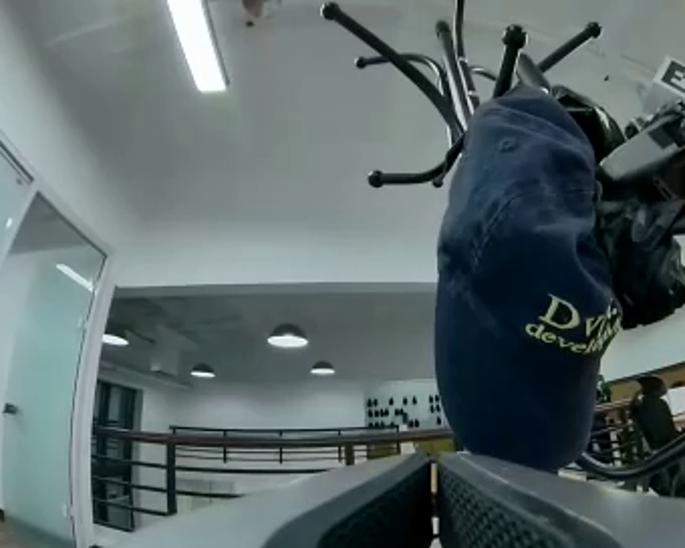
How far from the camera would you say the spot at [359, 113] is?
~2.67 m
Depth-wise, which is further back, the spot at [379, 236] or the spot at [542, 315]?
the spot at [379, 236]
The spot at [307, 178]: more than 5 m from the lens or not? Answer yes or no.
no
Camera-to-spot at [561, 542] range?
~0.04 m
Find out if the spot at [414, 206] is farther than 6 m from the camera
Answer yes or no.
no
